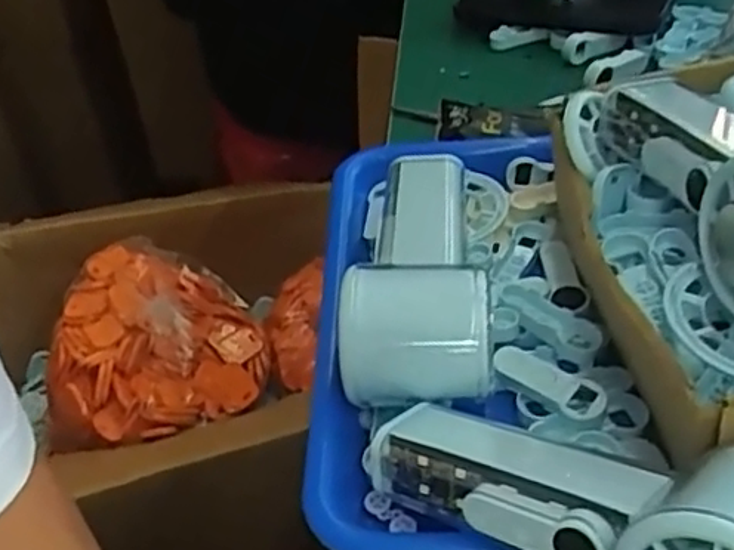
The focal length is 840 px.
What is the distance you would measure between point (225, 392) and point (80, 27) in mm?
949

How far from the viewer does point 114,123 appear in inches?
59.91

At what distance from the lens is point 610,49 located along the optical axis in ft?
1.80

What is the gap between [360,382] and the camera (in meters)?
0.34

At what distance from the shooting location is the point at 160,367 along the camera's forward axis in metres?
0.71

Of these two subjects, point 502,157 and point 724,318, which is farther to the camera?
point 502,157

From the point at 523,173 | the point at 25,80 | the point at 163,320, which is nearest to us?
the point at 523,173

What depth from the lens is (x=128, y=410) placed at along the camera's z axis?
693 mm

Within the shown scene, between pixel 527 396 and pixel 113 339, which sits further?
pixel 113 339

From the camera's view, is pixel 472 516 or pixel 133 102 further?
pixel 133 102

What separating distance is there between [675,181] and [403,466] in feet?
0.49

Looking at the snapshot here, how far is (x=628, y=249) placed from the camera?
1.104 feet

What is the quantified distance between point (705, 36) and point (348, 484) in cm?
40.9

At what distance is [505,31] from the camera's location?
0.58 m

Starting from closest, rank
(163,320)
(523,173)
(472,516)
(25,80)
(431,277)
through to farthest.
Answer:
(472,516), (431,277), (523,173), (163,320), (25,80)

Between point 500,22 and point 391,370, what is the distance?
329 millimetres

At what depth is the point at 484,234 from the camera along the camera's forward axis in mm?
435

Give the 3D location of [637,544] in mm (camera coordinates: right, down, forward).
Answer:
(74, 74, 232)

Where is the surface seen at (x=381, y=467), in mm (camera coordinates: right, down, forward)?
(5, 72, 313)

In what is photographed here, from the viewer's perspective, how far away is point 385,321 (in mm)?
338

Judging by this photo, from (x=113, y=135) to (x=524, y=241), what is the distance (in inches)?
49.86

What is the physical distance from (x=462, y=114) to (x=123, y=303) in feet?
1.27

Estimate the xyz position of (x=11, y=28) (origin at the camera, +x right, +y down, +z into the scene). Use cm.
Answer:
(-56.4, -39.1, 130.4)
